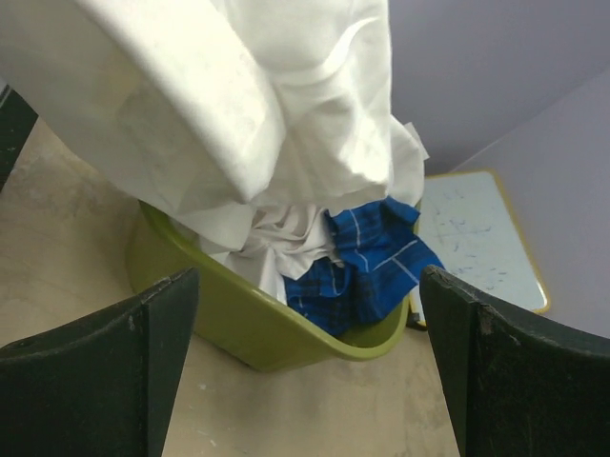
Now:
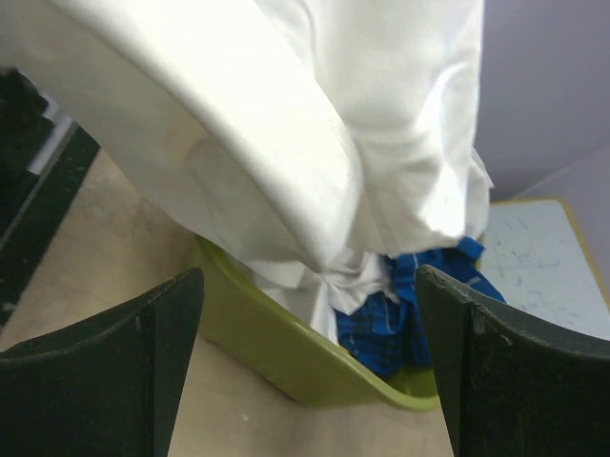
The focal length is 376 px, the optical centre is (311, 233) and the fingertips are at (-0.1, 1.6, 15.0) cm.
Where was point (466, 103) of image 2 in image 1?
[379, 56]
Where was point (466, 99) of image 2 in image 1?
[378, 52]
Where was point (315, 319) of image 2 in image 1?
[264, 283]
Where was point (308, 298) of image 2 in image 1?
[255, 264]
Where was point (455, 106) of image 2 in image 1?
[367, 57]
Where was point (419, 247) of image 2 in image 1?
[346, 191]
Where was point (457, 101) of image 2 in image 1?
[369, 53]
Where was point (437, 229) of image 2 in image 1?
[360, 173]
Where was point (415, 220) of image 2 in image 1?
[336, 162]
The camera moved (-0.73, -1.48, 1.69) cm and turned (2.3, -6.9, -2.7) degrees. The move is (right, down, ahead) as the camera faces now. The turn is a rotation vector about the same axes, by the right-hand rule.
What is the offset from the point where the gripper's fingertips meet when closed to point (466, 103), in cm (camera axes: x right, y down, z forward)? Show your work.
Match in image 1: (379, 56)
Lens distortion: small
With the camera's turn undone = (379, 56) rotated by (-2.3, 6.9, 2.7) degrees = (433, 74)
Disparity in x = 433 − 466 = -33 px
Pixels from centre = 433 − 311 = 122 px
Depth = (focal length × move right − pixels from centre × move ahead) / disparity = (376 × (-0.73) − 122 × 1.69) / (-33) = (-274.48 − 206.18) / (-33) = -480.66 / (-33) = 14.6 cm
Right of the camera ≈ 6.1 cm
Down from the camera ≈ -5.1 cm
Offset = (right, down, depth) − fingertips = (6.1, -5.1, 14.6) − (-0.1, 1.6, 15.0) = (6.2, -6.7, -0.4) cm
If I closed now, would that point be between the fingertips? no
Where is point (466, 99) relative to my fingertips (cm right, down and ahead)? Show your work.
Match in image 1: (378, 52)
Lens distortion: small
With the camera's turn undone = (378, 52) rotated by (-2.3, 6.9, 2.7) degrees = (433, 70)
Disparity in x = 433 − 466 = -33 px
Pixels from centre = 433 − 311 = 122 px
Depth = (focal length × move right − pixels from centre × move ahead) / disparity = (376 × (-0.73) − 122 × 1.69) / (-33) = (-274.48 − 206.18) / (-33) = -480.66 / (-33) = 14.6 cm
Right of the camera = (x − centre x) × depth / focal length = (466 − 311) × 14.6 / 376 = 6.0 cm
Down from the camera = (y − centre y) × depth / focal length = (99 − 233) × 14.6 / 376 = -5.2 cm
Offset = (right, down, depth) − fingertips = (6.0, -5.2, 14.6) − (-0.1, 1.6, 15.0) = (6.1, -6.8, -0.4) cm
If I closed now, would that point be between the fingertips? no
